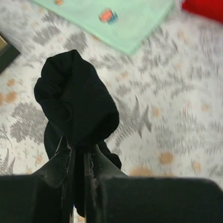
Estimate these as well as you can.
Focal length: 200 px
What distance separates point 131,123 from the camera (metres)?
0.374 m, roughly.
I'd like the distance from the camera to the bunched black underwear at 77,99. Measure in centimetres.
About 12.1 cm from the camera.
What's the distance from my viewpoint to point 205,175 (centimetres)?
Depth: 33.0 cm.
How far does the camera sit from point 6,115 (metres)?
That's 0.427 m.
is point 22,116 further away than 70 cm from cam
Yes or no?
no
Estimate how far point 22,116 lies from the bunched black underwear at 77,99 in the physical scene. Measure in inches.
About 13.6 in, straight-line.
